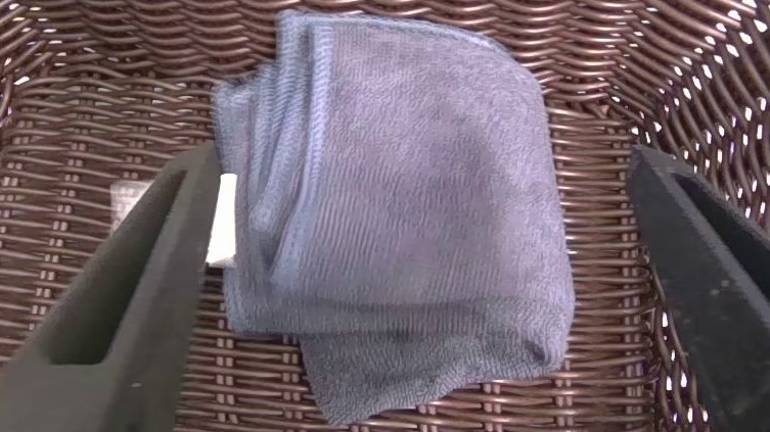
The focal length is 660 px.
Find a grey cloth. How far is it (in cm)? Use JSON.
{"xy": [405, 265], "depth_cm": 18.3}
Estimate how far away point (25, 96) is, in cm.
25.1
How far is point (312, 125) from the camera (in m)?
0.199
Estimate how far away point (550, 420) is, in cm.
21.8
